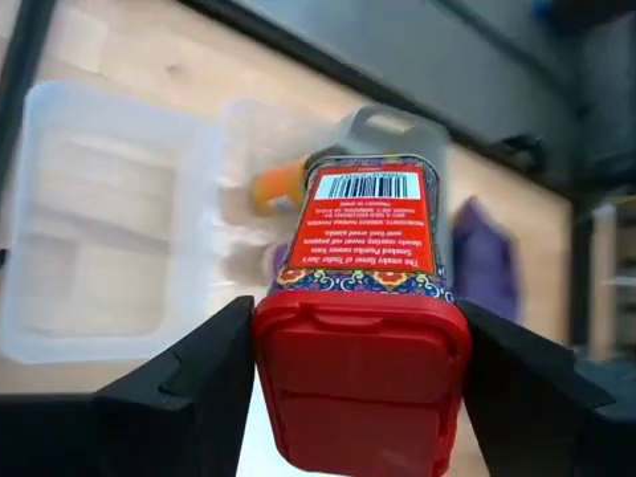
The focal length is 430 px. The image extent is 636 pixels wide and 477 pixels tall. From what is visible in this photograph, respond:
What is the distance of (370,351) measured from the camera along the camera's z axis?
0.278 feet

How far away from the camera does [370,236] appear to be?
0.334 ft

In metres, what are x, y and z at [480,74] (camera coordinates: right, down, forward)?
(0.782, -0.789, 2.100)

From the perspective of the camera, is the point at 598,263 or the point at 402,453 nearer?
the point at 402,453

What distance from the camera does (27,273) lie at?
0.32m

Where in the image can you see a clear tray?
(92, 217)

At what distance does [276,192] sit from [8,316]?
0.23 m

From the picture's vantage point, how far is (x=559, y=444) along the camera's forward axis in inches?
2.51

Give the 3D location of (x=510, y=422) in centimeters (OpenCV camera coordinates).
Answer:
(3.4, 3.2, 7.6)

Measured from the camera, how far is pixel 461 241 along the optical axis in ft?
1.96

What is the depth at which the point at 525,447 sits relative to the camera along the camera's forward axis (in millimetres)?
72

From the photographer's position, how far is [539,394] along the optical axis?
68 millimetres

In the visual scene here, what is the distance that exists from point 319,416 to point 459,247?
1.753 ft

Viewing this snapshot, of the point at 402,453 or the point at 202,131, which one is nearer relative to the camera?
the point at 402,453

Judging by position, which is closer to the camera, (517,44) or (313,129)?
(313,129)

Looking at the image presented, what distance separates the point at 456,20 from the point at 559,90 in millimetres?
934

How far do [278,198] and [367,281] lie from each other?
12.23 inches

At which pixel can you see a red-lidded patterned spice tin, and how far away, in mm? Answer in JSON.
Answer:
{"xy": [365, 252], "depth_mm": 97}

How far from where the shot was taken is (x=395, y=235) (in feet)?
0.33
